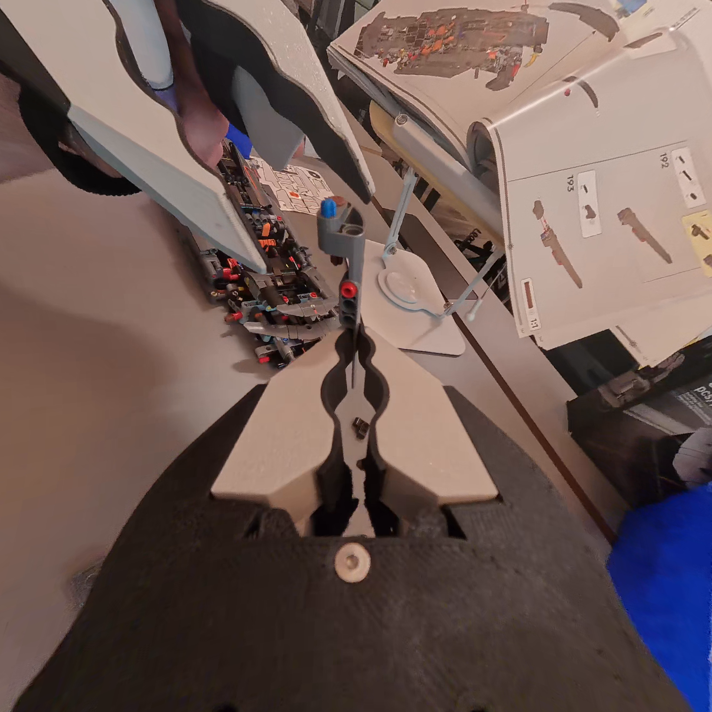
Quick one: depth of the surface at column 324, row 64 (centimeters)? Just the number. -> 199.6
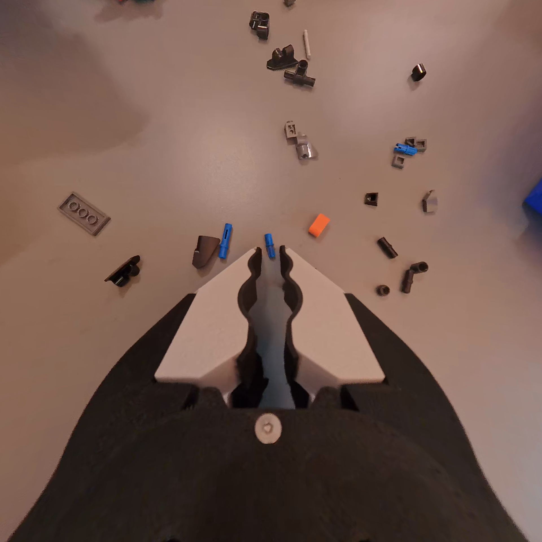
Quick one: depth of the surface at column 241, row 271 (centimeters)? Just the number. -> 10.8
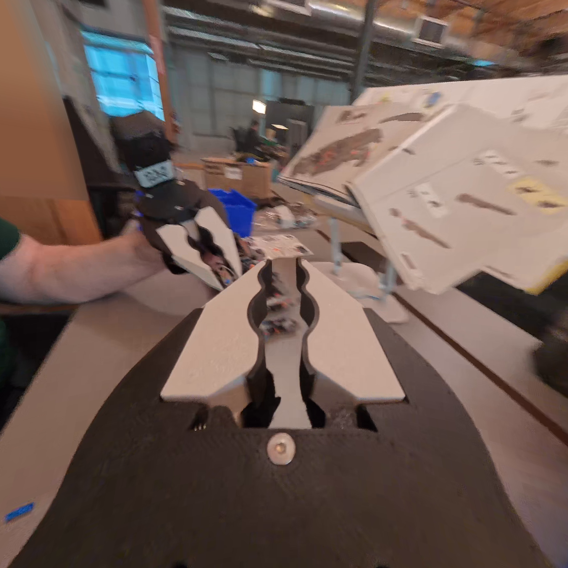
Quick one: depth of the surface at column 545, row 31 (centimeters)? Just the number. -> 420.4
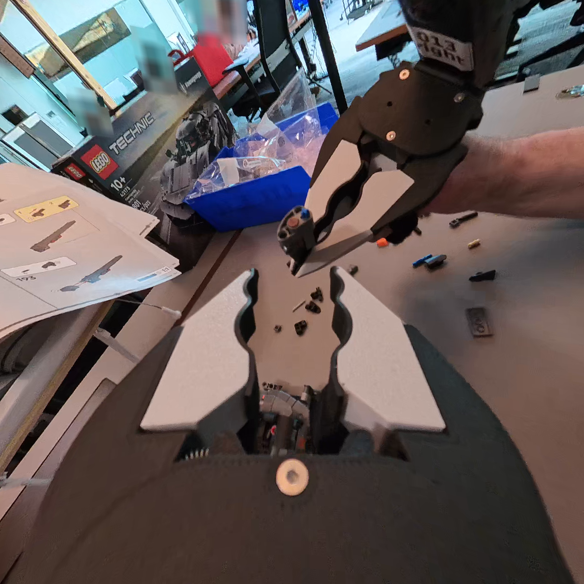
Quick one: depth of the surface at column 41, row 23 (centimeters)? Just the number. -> 471.1
